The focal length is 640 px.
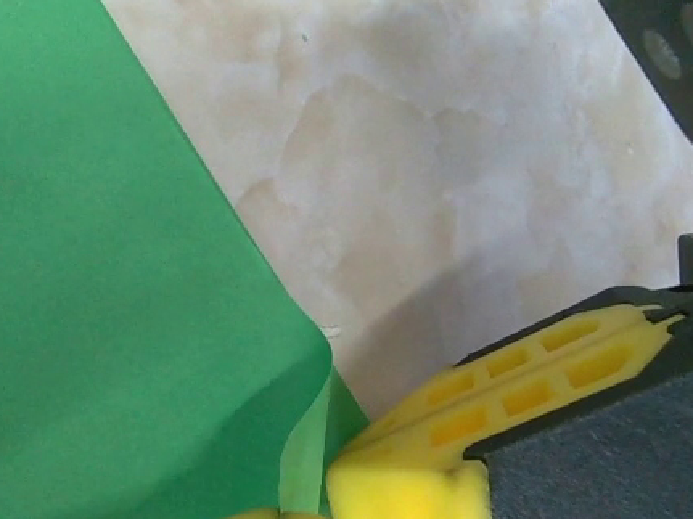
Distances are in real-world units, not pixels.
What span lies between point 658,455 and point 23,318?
8.8cm

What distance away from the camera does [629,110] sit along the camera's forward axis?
0.226m

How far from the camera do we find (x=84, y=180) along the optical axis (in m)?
0.095

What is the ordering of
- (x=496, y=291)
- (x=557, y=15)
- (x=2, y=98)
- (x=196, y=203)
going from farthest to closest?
(x=557, y=15), (x=496, y=291), (x=196, y=203), (x=2, y=98)

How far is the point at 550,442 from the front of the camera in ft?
0.282

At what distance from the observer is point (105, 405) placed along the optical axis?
3.66 inches

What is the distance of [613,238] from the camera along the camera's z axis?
21.2 cm

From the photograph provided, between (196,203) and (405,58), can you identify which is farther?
(405,58)

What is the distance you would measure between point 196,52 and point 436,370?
8.6 centimetres

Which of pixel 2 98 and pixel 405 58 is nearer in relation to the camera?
pixel 2 98

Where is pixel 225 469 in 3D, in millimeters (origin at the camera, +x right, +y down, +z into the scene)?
(-21, 37, 106)

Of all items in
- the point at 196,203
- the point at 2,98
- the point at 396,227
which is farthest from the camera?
the point at 396,227

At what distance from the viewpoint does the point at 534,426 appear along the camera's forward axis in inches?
3.50

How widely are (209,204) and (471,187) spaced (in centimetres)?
7.6

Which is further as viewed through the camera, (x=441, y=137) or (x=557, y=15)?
(x=557, y=15)

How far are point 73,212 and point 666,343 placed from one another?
0.291ft

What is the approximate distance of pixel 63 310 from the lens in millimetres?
90

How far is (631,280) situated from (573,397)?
0.141m

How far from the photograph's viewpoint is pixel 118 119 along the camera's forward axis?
0.327ft

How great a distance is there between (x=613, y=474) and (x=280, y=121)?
0.082 m

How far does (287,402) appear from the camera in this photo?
0.117 m

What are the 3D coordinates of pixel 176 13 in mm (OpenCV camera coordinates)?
(-29, -42, 109)

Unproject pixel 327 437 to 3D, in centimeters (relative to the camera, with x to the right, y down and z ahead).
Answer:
(-0.4, 3.4, 12.0)
